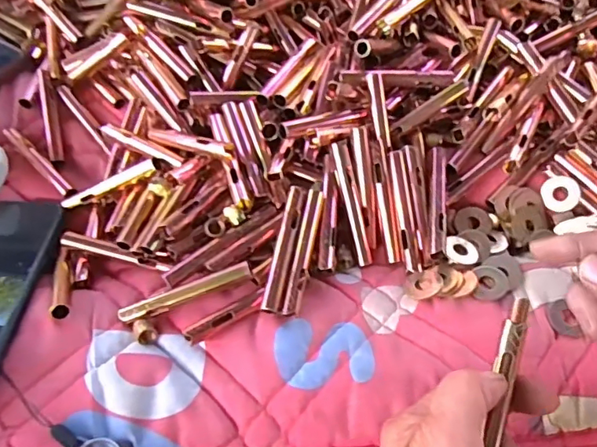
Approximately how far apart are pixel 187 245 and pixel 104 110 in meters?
0.175

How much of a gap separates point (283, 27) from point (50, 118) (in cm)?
20.5

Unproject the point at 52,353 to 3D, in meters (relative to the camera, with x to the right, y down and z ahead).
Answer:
(-0.144, 0.076, 0.311)

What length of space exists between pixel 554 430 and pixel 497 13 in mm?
332

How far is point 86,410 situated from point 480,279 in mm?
241

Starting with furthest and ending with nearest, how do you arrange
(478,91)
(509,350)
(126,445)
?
(478,91) → (126,445) → (509,350)

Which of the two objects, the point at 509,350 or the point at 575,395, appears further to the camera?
the point at 575,395

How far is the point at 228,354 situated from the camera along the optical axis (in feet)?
1.011

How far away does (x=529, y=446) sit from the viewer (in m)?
0.281

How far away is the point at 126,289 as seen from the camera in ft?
1.135

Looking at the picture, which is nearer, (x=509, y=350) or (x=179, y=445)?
(x=509, y=350)

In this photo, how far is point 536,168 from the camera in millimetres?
364

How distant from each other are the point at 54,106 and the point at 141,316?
0.713 feet

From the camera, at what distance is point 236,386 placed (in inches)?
11.76

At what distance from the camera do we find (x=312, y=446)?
0.942ft

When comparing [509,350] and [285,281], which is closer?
[509,350]

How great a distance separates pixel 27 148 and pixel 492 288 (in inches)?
14.29

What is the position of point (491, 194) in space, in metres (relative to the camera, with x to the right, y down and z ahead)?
(0.138, -0.020, 0.365)

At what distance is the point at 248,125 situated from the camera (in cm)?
37.1

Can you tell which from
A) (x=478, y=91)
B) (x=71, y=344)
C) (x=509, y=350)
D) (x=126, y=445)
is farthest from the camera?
(x=478, y=91)

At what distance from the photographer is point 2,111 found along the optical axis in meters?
0.441

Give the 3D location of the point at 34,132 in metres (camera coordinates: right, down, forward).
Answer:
(-0.215, -0.075, 0.435)

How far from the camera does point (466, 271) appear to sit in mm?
325
